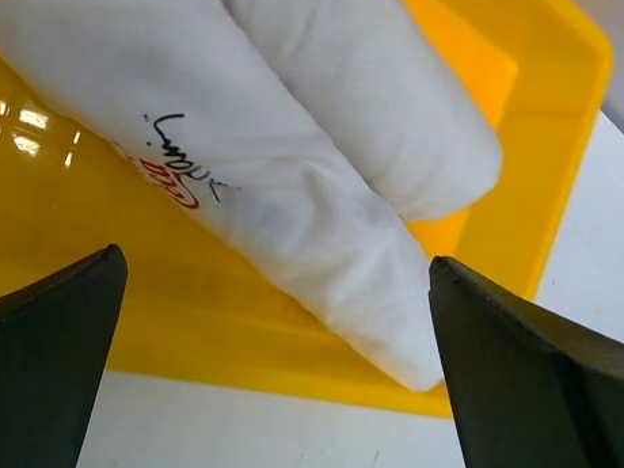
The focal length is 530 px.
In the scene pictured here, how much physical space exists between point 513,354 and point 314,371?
0.546ft

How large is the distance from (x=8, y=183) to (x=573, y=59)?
319mm

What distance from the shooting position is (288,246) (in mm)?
232

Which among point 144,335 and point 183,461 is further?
point 183,461

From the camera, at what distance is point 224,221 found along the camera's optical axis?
0.221 meters

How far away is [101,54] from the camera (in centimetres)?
16.8

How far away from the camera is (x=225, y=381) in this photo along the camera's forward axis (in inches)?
8.76

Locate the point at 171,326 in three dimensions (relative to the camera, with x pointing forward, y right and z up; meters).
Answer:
(0.240, -0.063, -0.041)

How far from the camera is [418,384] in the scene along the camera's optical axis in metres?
0.280

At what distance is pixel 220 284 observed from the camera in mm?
277

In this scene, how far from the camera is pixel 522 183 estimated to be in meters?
0.338

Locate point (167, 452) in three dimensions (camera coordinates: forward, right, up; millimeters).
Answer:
(284, -76, -115)

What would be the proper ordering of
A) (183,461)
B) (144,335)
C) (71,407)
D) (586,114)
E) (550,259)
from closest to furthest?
(71,407) → (144,335) → (183,461) → (586,114) → (550,259)

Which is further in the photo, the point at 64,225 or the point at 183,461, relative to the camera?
the point at 183,461

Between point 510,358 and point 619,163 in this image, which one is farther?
point 619,163

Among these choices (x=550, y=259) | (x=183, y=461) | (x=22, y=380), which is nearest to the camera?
(x=22, y=380)

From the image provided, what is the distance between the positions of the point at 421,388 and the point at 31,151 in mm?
219

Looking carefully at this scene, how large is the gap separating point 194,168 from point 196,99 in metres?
0.027

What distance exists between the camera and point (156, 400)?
0.274 meters

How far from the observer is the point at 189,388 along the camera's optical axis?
0.928ft

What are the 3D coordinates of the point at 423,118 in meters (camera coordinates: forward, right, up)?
(0.248, 0.053, 0.054)

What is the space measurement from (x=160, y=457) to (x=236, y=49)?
0.702 ft

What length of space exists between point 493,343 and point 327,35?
0.506 feet
